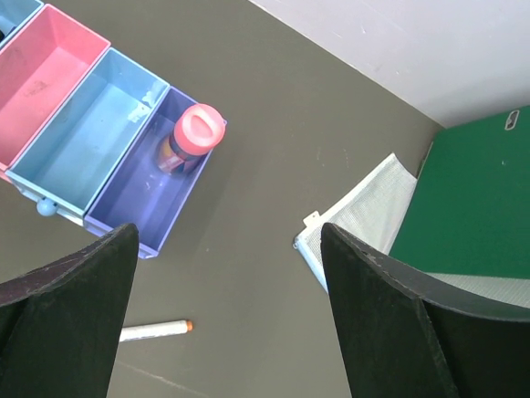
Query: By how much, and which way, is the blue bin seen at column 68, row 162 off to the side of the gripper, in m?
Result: left 0.184
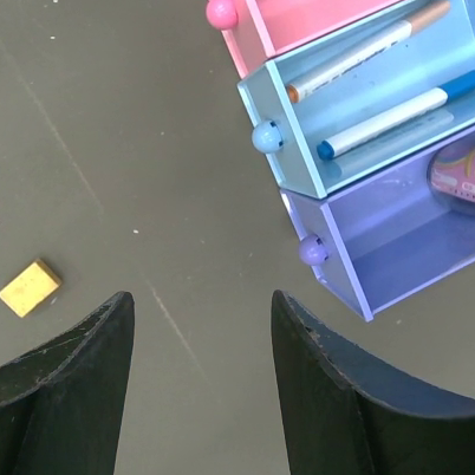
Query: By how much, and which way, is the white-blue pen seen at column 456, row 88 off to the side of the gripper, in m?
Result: right 0.166
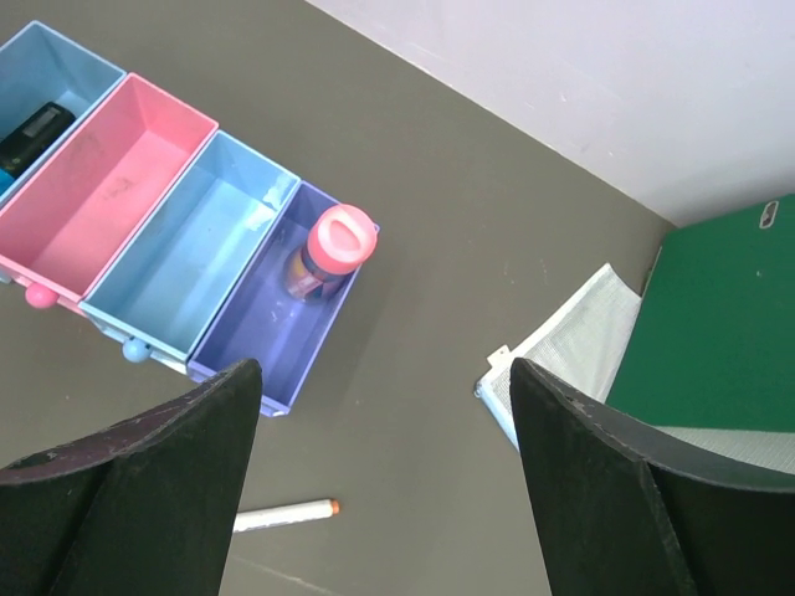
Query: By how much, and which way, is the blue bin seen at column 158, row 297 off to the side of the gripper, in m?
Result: left 0.189
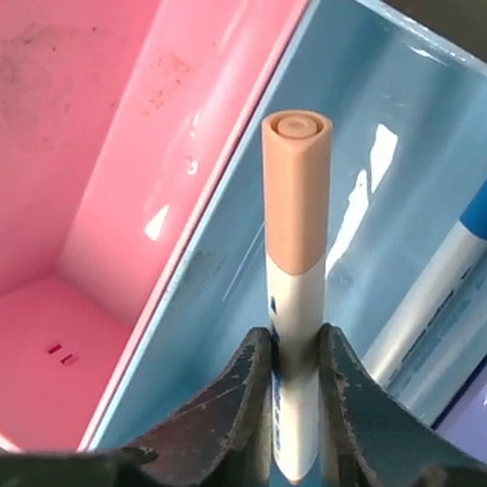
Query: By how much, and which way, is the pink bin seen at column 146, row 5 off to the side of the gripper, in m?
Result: left 0.052
